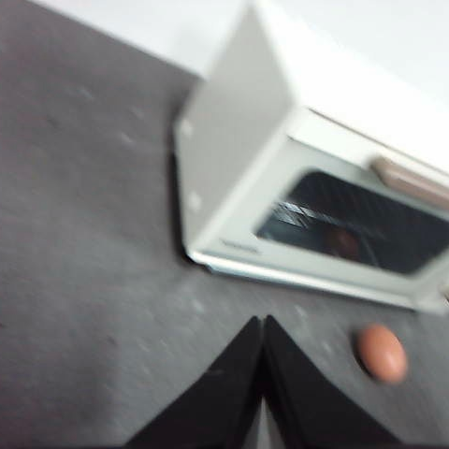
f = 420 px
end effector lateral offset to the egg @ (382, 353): Right: 4.7 inches.
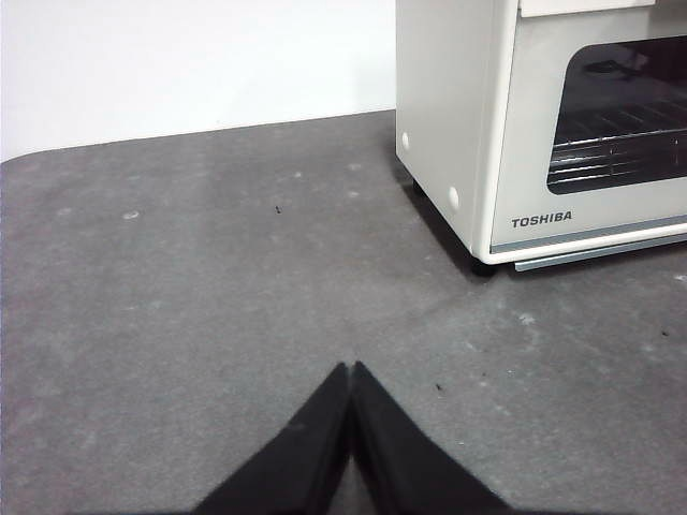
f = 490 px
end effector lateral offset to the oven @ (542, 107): Right: 4.2 inches.
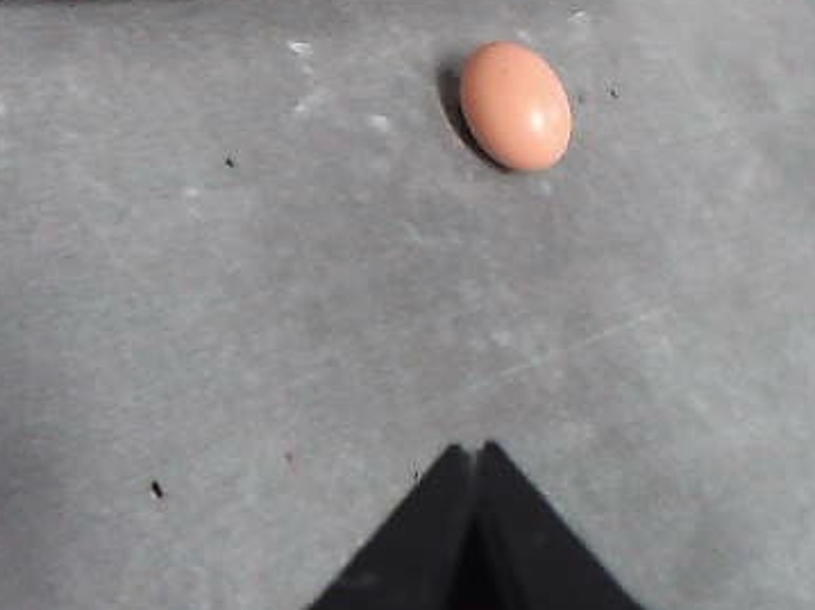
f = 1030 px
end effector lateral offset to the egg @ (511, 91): Right: 0.5 inches.
